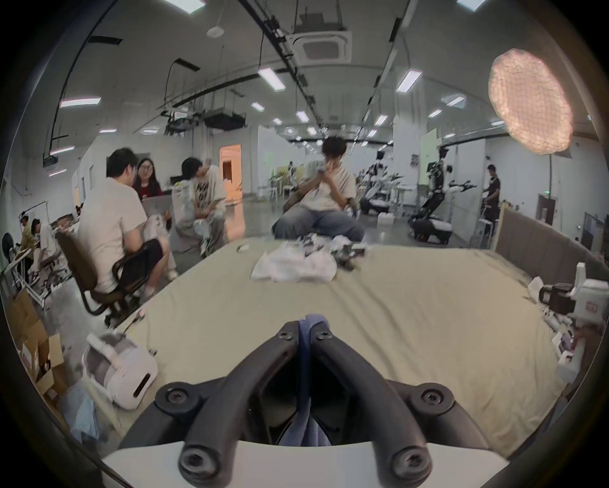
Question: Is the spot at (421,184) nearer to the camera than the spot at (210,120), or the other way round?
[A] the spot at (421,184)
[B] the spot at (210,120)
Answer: [A] the spot at (421,184)

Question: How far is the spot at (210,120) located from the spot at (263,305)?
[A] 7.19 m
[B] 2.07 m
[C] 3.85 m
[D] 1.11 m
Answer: [A] 7.19 m

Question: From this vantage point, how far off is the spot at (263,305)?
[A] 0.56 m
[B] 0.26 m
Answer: [A] 0.56 m

